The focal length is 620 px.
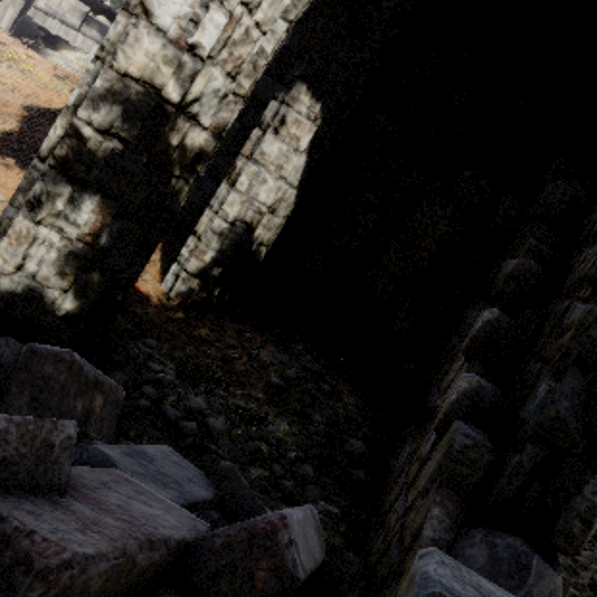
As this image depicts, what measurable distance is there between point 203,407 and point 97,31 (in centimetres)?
2448

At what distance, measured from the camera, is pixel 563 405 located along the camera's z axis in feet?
9.71

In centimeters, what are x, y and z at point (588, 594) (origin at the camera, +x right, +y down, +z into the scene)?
(244, 245, 507)

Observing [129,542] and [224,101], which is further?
[224,101]

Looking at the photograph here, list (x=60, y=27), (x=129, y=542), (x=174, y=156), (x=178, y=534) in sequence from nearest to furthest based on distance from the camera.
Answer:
(x=129, y=542), (x=178, y=534), (x=174, y=156), (x=60, y=27)

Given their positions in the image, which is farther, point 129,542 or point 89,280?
point 89,280

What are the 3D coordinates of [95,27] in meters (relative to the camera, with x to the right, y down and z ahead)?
(-8.00, -10.92, 25.04)

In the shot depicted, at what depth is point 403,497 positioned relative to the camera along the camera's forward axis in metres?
3.75

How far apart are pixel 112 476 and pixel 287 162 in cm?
464

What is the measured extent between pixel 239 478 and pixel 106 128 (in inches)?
85.9

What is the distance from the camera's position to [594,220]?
431 centimetres

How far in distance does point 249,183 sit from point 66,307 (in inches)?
105

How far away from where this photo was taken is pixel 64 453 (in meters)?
2.02

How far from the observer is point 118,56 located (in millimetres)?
3656

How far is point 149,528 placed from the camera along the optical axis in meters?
2.15

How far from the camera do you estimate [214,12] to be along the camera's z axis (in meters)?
3.74

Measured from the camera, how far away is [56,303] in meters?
4.11

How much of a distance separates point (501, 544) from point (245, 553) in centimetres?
116

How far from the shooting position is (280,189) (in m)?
6.77

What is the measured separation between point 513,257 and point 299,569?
3.79 m

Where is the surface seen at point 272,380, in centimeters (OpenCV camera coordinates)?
(-21, 75, 592)

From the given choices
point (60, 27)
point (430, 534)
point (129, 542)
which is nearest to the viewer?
point (129, 542)
